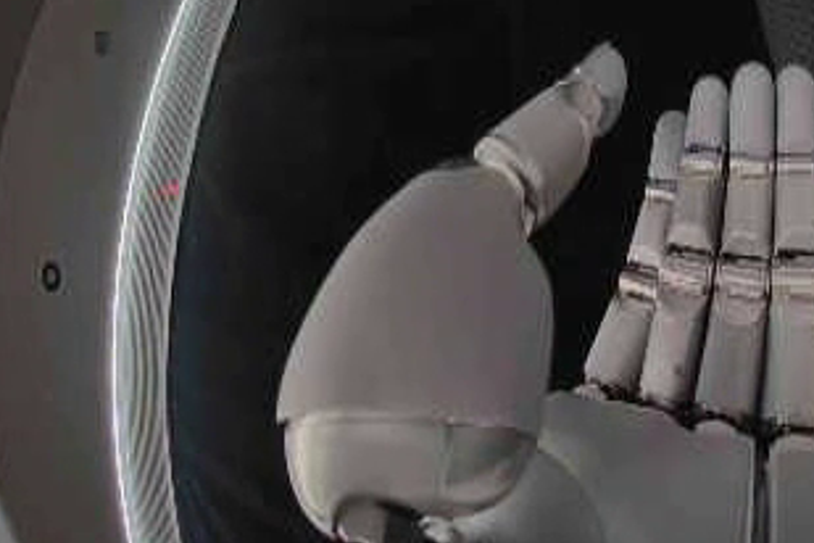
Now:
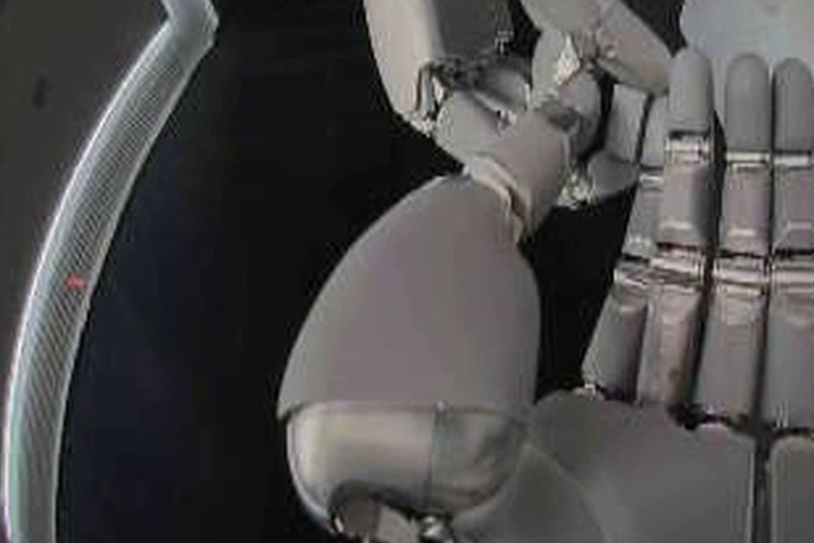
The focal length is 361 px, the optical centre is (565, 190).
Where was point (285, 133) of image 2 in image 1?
out of view
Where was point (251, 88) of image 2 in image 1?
out of view
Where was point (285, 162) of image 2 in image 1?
[354, 6]
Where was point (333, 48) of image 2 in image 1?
out of view
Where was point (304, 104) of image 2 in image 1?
out of view
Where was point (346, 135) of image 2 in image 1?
out of view
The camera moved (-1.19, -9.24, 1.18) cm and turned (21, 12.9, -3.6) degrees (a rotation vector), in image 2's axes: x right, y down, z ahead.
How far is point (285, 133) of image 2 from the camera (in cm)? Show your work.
Match in image 1: out of view, so can't triangulate
Depth by eye ≈ 91.5 cm
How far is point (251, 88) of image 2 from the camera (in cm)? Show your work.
Match in image 1: out of view, so can't triangulate
Depth by eye ≈ 101.2 cm
